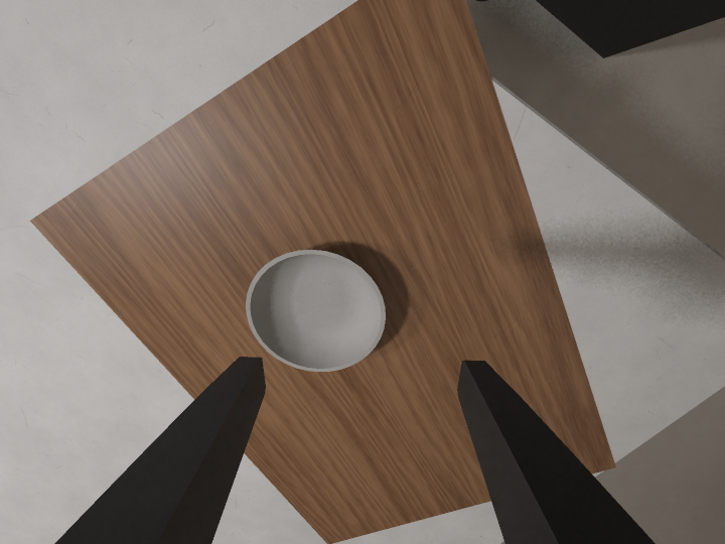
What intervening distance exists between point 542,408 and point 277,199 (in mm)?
266

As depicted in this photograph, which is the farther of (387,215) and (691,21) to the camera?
(691,21)

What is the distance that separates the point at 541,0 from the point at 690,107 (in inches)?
16.97

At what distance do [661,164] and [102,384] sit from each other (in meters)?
1.140

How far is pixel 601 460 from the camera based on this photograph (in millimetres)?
287

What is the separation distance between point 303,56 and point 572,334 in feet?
0.844

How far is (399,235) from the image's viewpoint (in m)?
0.212

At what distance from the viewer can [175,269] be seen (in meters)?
0.228

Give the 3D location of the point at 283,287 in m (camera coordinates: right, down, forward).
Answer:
(-0.056, 0.011, 0.225)

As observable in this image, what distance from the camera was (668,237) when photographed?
206 millimetres

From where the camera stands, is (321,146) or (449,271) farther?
(449,271)

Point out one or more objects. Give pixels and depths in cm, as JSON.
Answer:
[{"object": "bowl", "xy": [315, 310], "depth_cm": 23.3}]

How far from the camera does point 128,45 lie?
0.578 ft

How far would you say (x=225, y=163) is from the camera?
19.9 centimetres

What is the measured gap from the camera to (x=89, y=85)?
0.605 feet

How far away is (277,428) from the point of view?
0.940 feet

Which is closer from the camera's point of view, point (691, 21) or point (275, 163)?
point (275, 163)

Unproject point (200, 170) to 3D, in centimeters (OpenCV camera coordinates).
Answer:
(-10.2, -6.4, 20.1)
